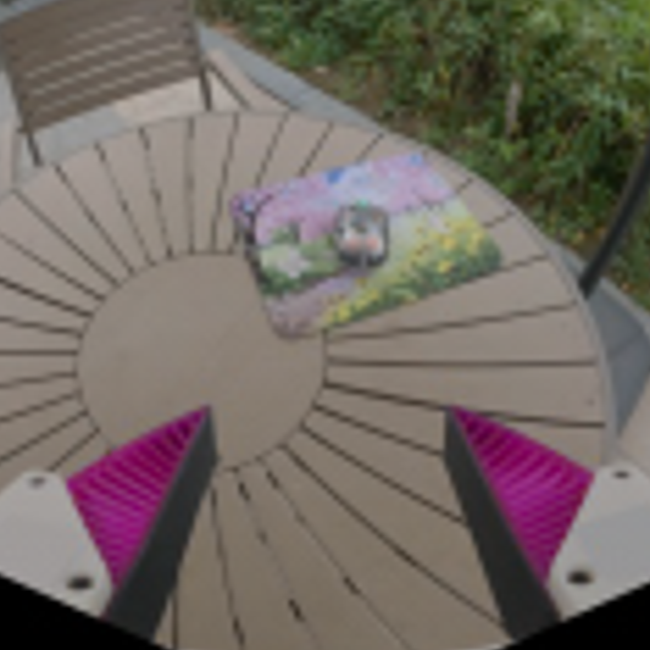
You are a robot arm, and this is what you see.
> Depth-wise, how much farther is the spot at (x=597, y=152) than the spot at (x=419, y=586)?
1.044 m
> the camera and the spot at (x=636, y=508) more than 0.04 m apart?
yes
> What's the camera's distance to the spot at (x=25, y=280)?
0.506 m
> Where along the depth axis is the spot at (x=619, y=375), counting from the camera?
1.152 m
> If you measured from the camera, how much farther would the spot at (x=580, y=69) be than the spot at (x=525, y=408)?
0.864 m
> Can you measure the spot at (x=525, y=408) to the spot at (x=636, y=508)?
0.370 m
